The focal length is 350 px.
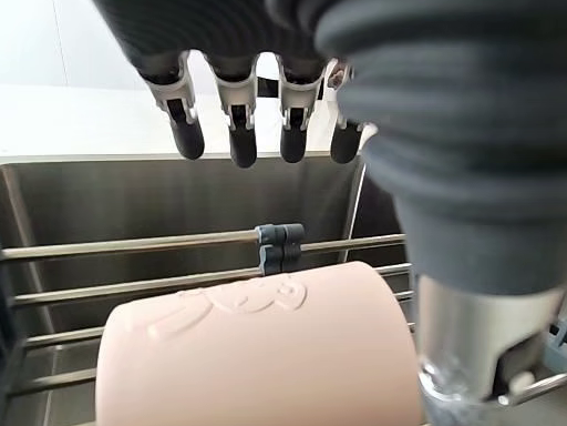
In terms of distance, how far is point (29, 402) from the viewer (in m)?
0.150

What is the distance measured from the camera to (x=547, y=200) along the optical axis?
4.9 cm

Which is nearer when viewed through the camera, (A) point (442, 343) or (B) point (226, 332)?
(A) point (442, 343)

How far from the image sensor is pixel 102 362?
114mm

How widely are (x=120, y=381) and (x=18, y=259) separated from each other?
115mm

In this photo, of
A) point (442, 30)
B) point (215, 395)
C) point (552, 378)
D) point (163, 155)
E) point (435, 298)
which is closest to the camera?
point (442, 30)

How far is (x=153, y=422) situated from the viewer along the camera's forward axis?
0.107 m

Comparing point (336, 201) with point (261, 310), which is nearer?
point (261, 310)

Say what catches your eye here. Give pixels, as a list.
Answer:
- cup (263, 367)

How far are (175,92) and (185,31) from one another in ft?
0.201

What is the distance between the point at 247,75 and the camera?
0.152 meters

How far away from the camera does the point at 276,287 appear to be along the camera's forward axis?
14.0 centimetres

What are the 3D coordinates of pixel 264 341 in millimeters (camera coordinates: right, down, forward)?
(-7, 46, 122)

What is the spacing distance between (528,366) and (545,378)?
19.0 centimetres

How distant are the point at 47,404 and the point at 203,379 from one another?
9.0 cm

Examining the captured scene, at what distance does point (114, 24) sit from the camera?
8.8 cm

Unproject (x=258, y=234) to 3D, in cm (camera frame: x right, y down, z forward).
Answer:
(-1.8, 1.6, 25.2)

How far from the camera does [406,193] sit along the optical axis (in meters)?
0.060
